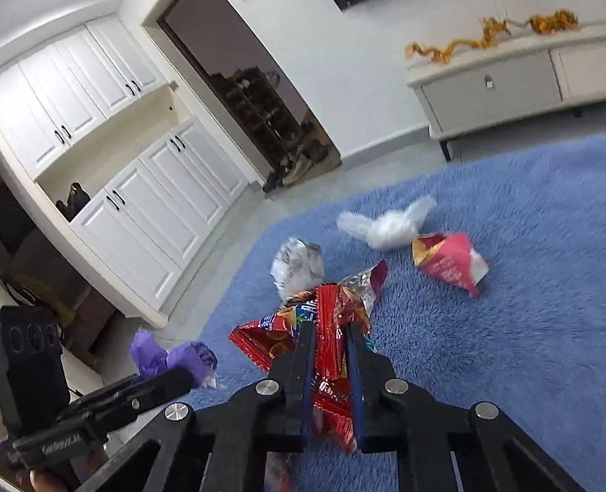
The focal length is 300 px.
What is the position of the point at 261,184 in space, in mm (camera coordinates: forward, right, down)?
(2595, -376, -556)

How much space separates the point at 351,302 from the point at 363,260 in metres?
0.16

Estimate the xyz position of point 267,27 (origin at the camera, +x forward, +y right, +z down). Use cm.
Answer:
(123.2, -21.4, -115.4)

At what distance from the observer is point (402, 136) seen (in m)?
1.46

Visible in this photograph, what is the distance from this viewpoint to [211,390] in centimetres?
29.2

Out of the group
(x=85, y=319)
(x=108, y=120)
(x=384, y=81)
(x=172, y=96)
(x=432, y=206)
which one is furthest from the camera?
(x=85, y=319)

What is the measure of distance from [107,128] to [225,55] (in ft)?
4.37

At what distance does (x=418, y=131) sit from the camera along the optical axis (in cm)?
139.3

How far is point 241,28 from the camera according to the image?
7.481ft

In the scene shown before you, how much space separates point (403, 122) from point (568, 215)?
4.682 feet

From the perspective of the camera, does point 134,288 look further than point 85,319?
No

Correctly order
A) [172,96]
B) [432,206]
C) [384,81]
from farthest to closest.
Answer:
[172,96]
[384,81]
[432,206]

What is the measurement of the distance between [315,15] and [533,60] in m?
1.01

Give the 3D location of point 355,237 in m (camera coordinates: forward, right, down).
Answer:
(0.295, 0.053, -0.009)

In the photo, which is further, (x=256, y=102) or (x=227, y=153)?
(x=256, y=102)

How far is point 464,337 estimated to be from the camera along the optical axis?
167 mm

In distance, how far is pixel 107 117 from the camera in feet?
5.39

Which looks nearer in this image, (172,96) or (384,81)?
(384,81)

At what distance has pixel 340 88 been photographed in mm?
1389

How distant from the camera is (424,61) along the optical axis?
41.49 inches

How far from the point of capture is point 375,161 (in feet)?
5.26

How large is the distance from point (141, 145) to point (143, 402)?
2.43 metres

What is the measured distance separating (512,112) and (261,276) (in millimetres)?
1178
